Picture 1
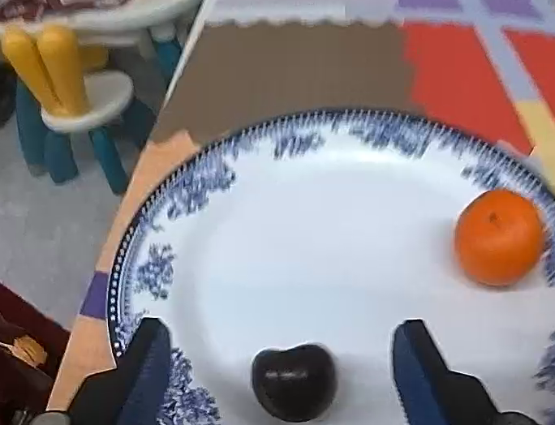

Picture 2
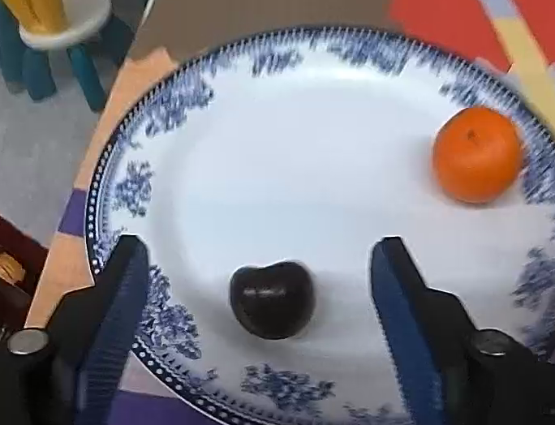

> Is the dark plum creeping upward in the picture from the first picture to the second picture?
yes
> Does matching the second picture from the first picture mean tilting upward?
no
